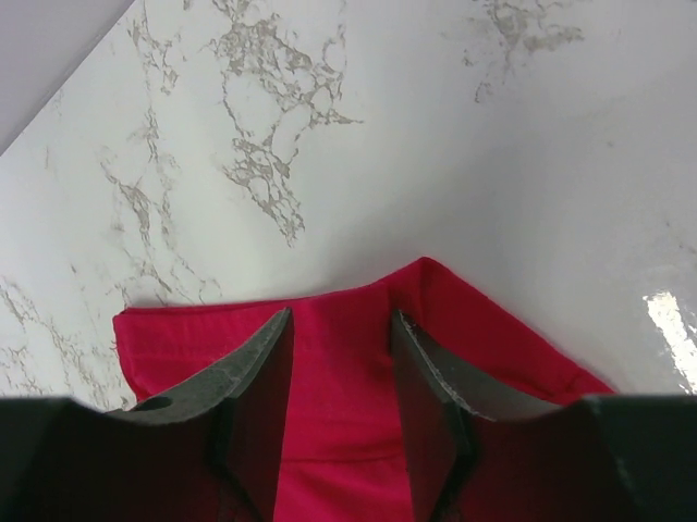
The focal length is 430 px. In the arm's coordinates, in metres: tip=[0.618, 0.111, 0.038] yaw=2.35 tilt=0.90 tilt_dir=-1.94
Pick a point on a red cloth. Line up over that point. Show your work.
Red cloth: at (342, 468)
Going straight down, the gripper lands at: (354, 315)
Offset right in the image ≈ -0.007 m
Offset up in the image ≈ -0.063 m
Image right, in the arm's axes = (cos(yaw), sin(yaw)) = (cos(2.35), sin(2.35)) = (-0.703, 0.711)
Image up, in the arm's axes = (-sin(yaw), cos(yaw)) = (-0.711, -0.703)
Move = offset right × image right + offset up × image up = -0.007 × (-0.703, 0.711) + (-0.063) × (-0.711, -0.703) = (0.050, 0.039) m
New position = tip + move = (0.618, 0.111) + (0.050, 0.039) = (0.668, 0.150) m
Distance to move = √(0.050² + 0.039²) = 0.063 m
Lined up to begin with (within 0.02 m)? 0.063 ≥ 0.02, so no
